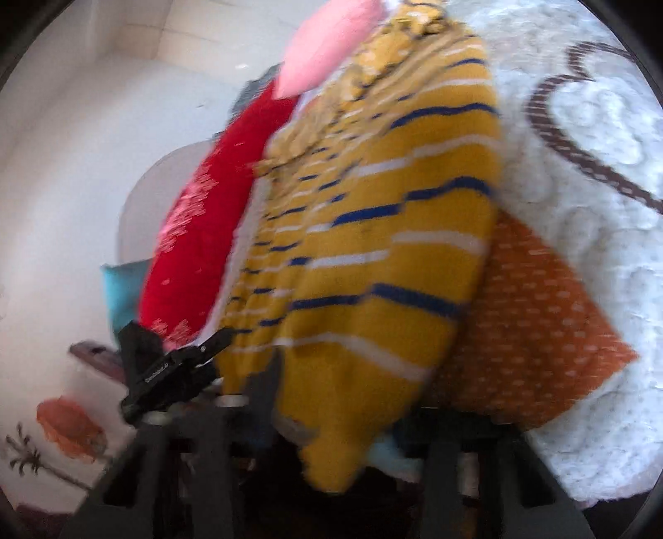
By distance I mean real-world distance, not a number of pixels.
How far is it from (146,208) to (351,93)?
1626mm

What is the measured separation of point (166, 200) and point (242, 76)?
152.0cm

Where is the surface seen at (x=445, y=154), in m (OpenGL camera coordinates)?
(0.051, 0.057, -0.091)

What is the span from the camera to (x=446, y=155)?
0.090 metres

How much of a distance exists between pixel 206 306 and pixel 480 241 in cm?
68.9

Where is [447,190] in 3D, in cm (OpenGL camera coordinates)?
(4.9, 3.9, -9.0)

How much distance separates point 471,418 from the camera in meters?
0.067

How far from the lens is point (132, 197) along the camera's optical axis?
124.9 cm

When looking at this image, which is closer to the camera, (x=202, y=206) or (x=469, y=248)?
(x=469, y=248)

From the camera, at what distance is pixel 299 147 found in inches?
13.65

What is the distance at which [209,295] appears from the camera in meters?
0.653

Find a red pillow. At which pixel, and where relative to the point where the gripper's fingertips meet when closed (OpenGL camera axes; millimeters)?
(199, 231), offset (-341, 185, -483)

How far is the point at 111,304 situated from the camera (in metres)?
0.633

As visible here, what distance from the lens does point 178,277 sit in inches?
23.52

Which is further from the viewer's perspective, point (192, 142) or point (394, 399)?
point (192, 142)

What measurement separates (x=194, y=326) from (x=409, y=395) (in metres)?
0.664

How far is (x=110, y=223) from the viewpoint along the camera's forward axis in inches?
45.61

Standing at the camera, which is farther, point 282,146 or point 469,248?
point 282,146
